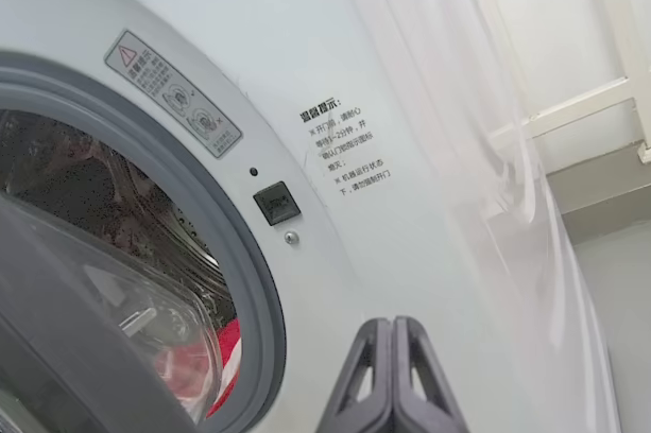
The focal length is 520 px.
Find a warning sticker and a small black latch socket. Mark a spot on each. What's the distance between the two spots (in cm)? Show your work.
Warning sticker: at (133, 59), depth ≈ 28.5 cm
Small black latch socket: at (274, 200), depth ≈ 30.6 cm
Gap across the image ≈ 10.5 cm
Depth gap = 30.6 - 28.5 = 2.1 cm
Total distance = √(gap across the image² + depth gap²) = √(10.5² + 2.1²) = 10.7 cm
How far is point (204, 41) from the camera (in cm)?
24.9
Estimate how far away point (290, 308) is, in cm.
34.8
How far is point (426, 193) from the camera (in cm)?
25.9
